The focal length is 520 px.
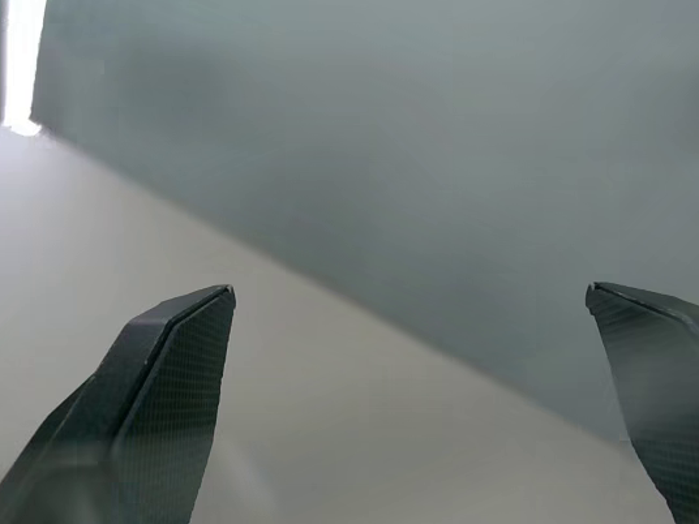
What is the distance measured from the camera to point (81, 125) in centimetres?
92.6

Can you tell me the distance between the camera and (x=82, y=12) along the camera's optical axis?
863 millimetres

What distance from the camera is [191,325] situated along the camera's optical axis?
0.082 meters

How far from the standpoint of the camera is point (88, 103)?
906 mm

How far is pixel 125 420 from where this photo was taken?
0.203ft

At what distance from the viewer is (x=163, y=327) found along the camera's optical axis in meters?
0.075

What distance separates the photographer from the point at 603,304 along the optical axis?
0.316ft

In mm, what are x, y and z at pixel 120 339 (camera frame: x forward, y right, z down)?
(74, -32, 11)

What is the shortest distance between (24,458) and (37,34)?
107.4cm

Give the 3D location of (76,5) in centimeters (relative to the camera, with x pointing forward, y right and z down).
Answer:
(86.4, -46.1, -43.3)

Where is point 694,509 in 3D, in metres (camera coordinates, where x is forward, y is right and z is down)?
(0.072, 0.049, 0.035)

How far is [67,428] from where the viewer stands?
0.201 ft

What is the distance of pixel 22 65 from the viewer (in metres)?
0.934
